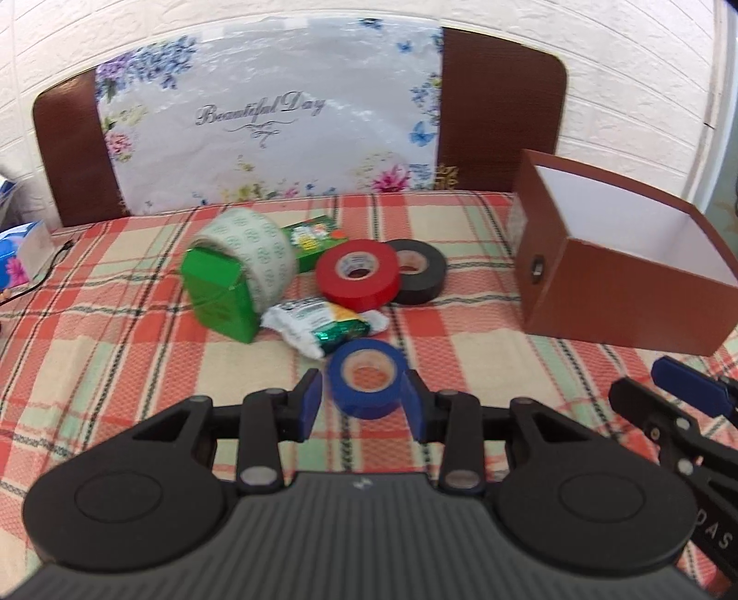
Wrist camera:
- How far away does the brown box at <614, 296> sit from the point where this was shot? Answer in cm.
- It's 21.8 cm away.
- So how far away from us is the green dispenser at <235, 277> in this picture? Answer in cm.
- It's 22.6 cm away.
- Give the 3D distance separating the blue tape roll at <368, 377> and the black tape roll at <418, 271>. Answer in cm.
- Around 11.3 cm.
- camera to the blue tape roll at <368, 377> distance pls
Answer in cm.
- It's 24.0 cm away.
